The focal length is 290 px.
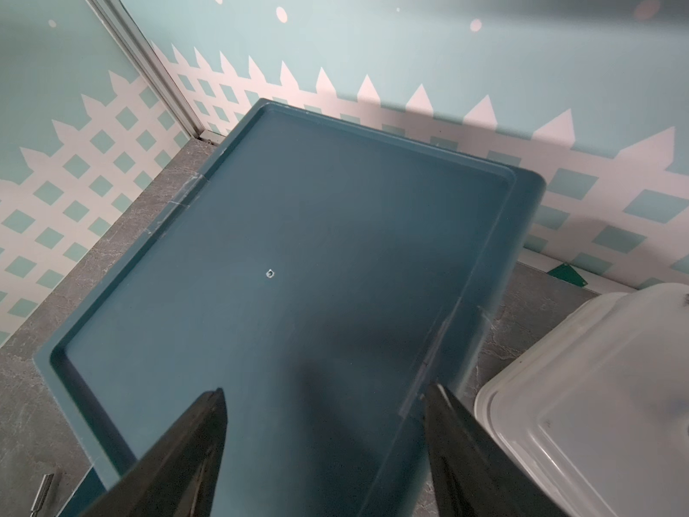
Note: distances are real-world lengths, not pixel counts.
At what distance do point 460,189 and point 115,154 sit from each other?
63.3 centimetres

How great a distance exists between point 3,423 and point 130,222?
31.7 cm

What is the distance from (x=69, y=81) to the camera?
16.46 inches

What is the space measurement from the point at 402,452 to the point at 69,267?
2.274 ft

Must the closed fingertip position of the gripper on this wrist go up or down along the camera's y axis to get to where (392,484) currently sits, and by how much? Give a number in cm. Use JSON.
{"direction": "down", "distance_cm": 2.2}

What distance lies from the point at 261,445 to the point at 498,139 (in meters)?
0.314

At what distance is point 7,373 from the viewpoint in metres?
0.405

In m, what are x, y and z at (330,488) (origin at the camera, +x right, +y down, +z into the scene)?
(-0.005, 0.075, 0.103)

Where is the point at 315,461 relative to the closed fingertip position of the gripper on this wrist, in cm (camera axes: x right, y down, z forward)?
(-0.3, 2.1, 1.1)

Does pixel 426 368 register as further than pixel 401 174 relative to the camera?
No

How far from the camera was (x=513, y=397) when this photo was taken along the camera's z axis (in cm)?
19.5

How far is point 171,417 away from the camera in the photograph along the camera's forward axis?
0.400 ft

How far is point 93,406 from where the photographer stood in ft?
0.420

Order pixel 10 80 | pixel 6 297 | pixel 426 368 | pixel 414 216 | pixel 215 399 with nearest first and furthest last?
pixel 215 399 < pixel 426 368 < pixel 414 216 < pixel 10 80 < pixel 6 297

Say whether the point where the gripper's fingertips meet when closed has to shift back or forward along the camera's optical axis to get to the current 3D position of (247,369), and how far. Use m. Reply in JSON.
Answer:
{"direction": "forward", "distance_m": 0.029}

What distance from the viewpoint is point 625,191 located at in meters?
0.273

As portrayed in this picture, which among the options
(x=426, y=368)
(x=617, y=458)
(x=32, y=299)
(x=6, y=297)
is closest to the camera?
(x=426, y=368)

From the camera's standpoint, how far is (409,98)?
0.313 meters

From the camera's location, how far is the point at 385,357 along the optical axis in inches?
4.66

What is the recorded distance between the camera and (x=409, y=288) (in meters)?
0.128

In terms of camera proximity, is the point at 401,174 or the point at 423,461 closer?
the point at 423,461

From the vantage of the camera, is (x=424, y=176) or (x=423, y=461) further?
(x=424, y=176)

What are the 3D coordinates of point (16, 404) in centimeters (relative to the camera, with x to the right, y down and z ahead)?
(-47.0, 19.5, 38.0)

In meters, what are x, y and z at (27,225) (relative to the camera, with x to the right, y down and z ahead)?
(-0.533, -0.051, 0.438)

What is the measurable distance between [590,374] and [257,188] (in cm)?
22.0

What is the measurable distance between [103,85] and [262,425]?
615 millimetres

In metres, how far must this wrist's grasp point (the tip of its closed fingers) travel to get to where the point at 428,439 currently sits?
0.036
